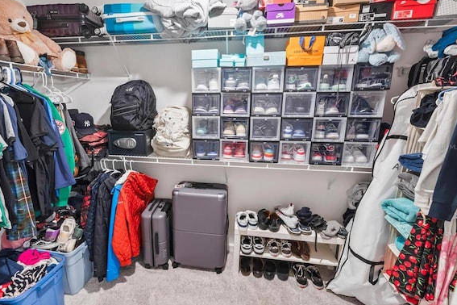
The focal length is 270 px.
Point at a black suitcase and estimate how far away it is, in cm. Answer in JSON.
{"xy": [200, 225], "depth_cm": 231.9}
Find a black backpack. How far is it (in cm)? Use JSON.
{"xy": [133, 106], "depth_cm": 224.6}
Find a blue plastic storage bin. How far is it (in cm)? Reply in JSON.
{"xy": [76, 269], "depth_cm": 217.2}
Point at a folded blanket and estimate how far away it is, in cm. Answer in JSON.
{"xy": [184, 10], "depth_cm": 192.2}
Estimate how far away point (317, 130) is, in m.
2.14
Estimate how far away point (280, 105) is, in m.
2.12
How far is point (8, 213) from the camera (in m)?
1.71
